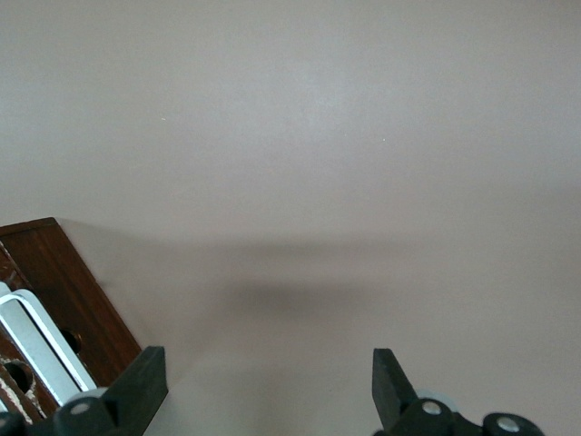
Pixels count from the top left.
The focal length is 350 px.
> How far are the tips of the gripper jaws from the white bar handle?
approx. 40.8 cm
